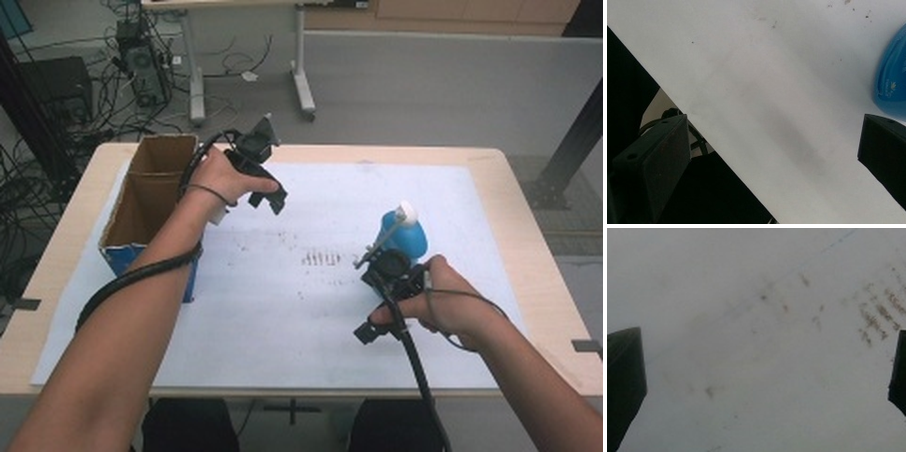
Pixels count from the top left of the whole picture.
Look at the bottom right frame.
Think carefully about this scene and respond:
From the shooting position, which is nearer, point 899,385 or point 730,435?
point 899,385

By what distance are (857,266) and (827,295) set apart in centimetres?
3.0

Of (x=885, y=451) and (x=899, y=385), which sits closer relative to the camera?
(x=899, y=385)

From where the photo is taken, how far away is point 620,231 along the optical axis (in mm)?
209

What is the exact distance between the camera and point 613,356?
0.077m

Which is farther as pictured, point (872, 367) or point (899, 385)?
point (872, 367)

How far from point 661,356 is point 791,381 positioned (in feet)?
0.307

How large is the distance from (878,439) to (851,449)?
0.021 m

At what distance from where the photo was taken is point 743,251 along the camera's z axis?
0.711ft

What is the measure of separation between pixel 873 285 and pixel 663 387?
6.59 inches

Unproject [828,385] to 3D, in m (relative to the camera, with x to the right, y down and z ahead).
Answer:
(0.051, 0.032, 0.224)

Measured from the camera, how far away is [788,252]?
8.64 inches

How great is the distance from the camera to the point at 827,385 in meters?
0.224

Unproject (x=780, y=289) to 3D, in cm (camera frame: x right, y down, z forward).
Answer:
(1.7, -3.6, 22.0)

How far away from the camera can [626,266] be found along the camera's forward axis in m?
0.210

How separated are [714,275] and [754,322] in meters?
0.044

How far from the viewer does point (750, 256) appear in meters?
0.217

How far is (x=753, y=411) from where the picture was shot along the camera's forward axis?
0.722 ft

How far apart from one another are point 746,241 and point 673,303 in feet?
0.226

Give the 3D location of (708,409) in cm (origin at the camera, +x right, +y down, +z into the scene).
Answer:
(-3.4, 4.9, 21.7)

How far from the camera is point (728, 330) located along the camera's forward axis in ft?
0.712
